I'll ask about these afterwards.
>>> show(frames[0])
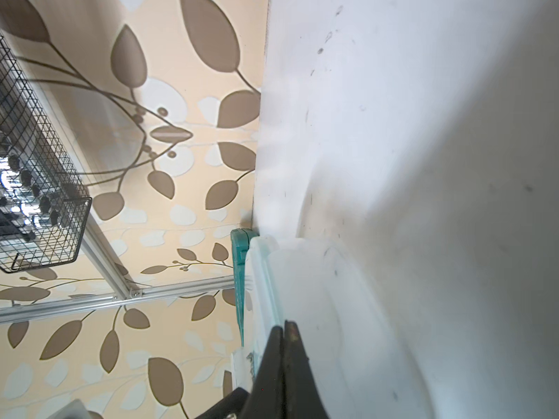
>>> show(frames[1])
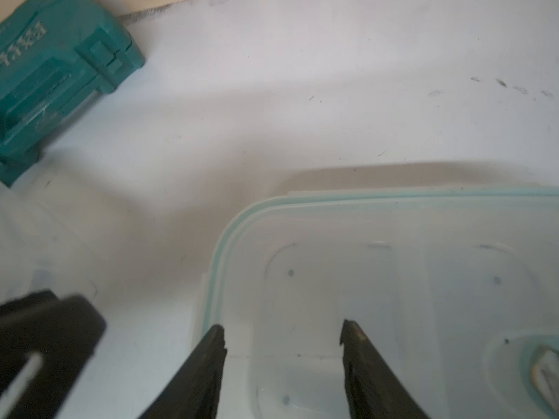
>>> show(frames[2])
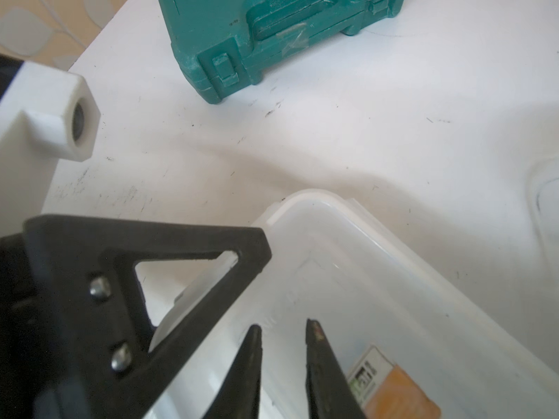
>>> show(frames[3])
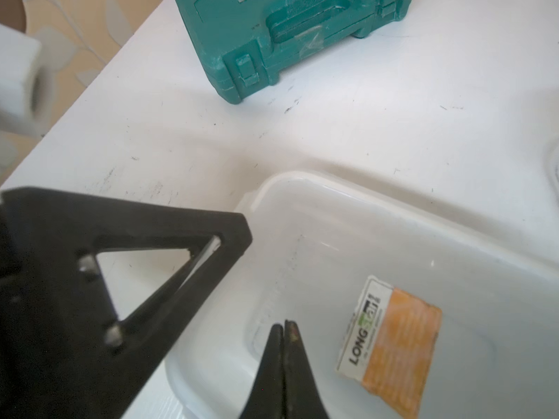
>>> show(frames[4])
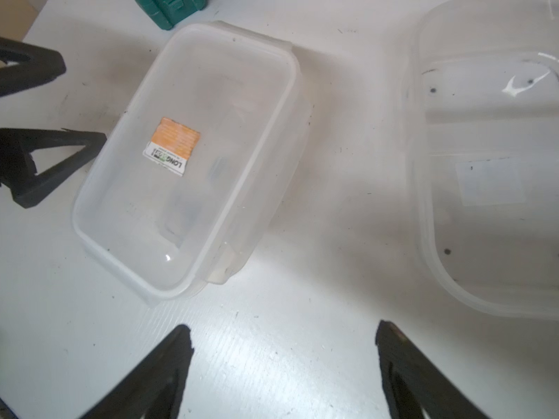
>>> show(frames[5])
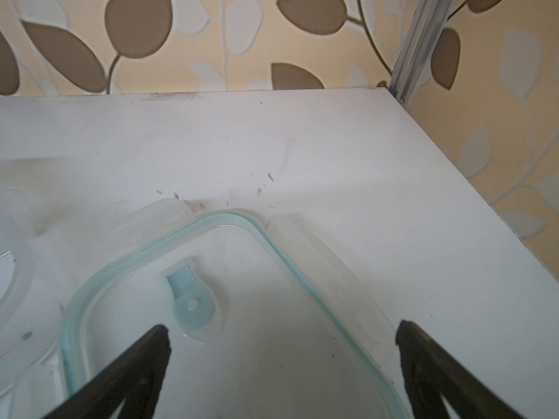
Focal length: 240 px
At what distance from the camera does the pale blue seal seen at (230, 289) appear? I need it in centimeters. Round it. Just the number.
19
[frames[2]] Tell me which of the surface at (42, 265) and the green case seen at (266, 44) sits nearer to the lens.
surface at (42, 265)
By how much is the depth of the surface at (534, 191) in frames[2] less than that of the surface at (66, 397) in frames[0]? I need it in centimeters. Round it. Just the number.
50
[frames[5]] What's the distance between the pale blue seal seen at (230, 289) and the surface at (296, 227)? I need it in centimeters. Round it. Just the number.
8
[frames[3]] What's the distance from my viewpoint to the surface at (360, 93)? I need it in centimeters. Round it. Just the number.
24
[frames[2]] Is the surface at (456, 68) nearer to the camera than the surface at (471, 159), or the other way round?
surface at (471, 159)
